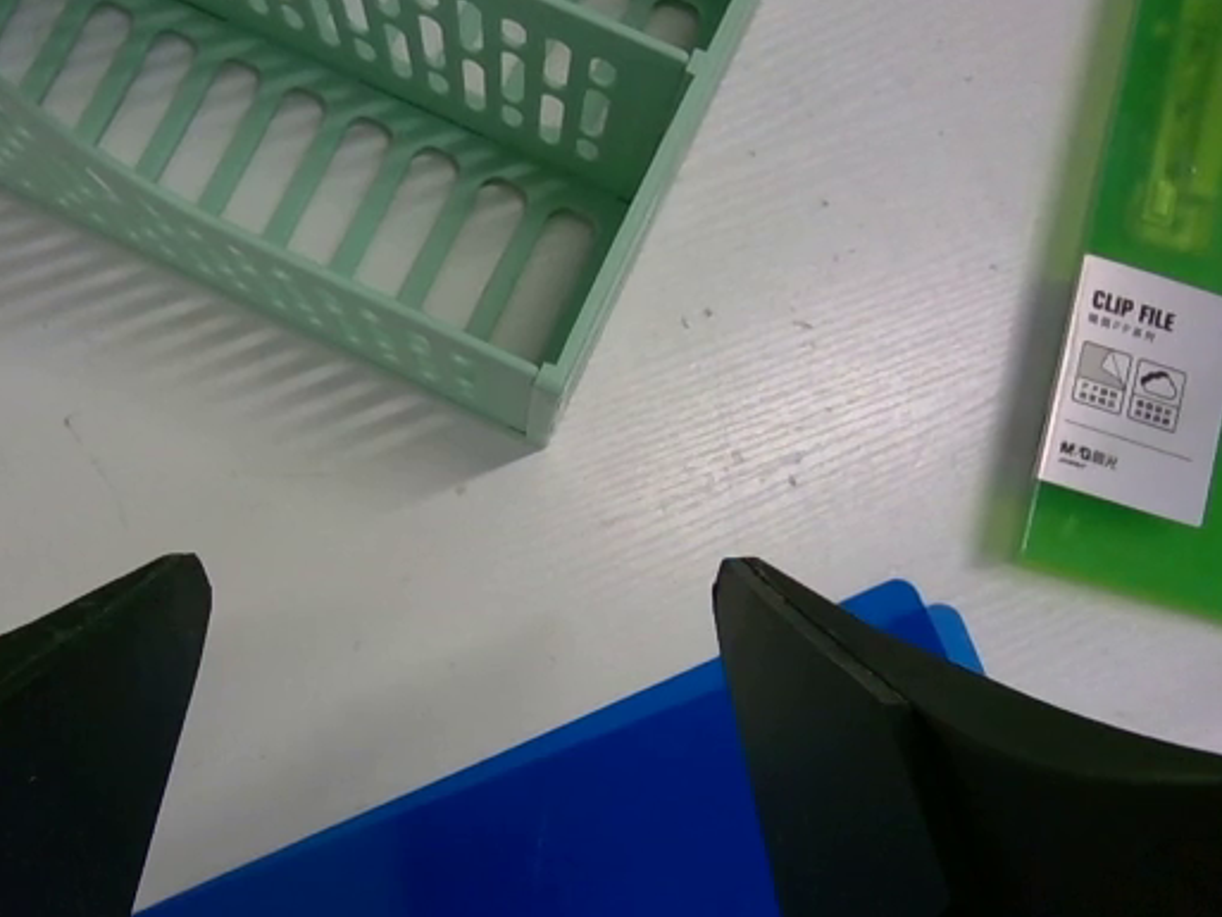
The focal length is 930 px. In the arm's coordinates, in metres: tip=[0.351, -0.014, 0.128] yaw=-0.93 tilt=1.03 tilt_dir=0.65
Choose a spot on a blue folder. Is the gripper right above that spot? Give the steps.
Blue folder: at (575, 884)
Going straight down, the gripper lands at: (481, 593)
Error right in the picture ~ 0.026 m
Error up in the picture ~ -0.083 m
Picture right, in the arm's axes = (cos(yaw), sin(yaw)) = (cos(-0.93), sin(-0.93)) = (0.598, -0.802)
Picture up, in the arm's axes = (-sin(yaw), cos(yaw)) = (0.802, 0.598)
Move = error right * picture right + error up * picture up = 0.026 * (0.598, -0.802) + (-0.083) * (0.802, 0.598) = (-0.051, -0.070) m
New position = tip + move = (0.351, -0.014) + (-0.051, -0.070) = (0.300, -0.084) m
Distance to move = sqrt((-0.051)**2 + (-0.070)**2) = 0.087 m
Lined up (within 0.02 m)? 0.087 >= 0.02, so no
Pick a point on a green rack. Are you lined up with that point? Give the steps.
Green rack: at (527, 44)
Going straight down, the gripper lands at: (481, 593)
Error right in the picture ~ 0.013 m
Error up in the picture ~ 0.133 m
Picture right, in the arm's axes = (cos(yaw), sin(yaw)) = (cos(-0.93), sin(-0.93)) = (0.598, -0.802)
Picture up, in the arm's axes = (-sin(yaw), cos(yaw)) = (0.802, 0.598)
Move = error right * picture right + error up * picture up = 0.013 * (0.598, -0.802) + 0.133 * (0.802, 0.598) = (0.114, 0.069) m
New position = tip + move = (0.351, -0.014) + (0.114, 0.069) = (0.465, 0.055) m
Distance to move = sqrt(0.114**2 + 0.069**2) = 0.133 m
Lined up (within 0.02 m)? 0.133 >= 0.02, so no
